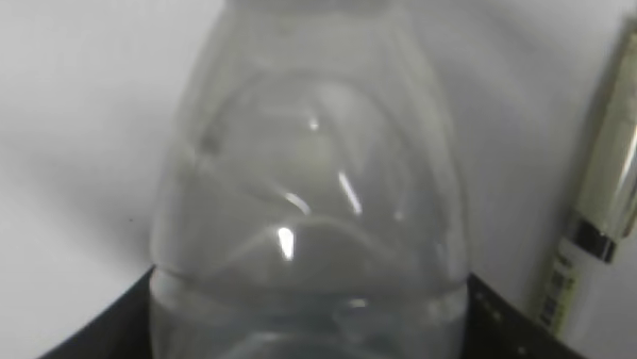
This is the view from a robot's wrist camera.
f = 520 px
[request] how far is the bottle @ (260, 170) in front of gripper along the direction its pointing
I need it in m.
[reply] roughly 0.019 meters
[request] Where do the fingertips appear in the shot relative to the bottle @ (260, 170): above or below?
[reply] below
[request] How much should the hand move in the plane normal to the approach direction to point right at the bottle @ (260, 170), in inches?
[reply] left 0.5 inches, up 1.0 inches
